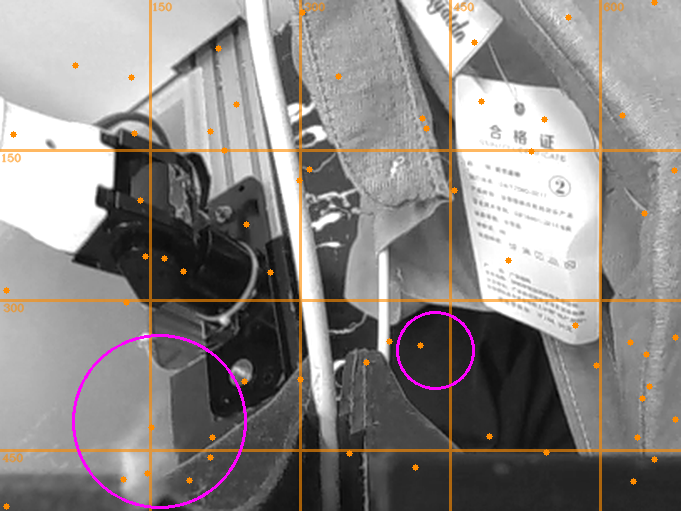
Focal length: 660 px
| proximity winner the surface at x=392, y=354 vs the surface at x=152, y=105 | the surface at x=392, y=354 |
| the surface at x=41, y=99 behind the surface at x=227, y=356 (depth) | 9.0 inches |
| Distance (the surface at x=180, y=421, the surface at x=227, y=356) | 2.5 inches |
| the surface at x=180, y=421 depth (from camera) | 19.5 inches |
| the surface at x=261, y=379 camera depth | 18.1 inches |
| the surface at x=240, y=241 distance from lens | 19.9 inches |
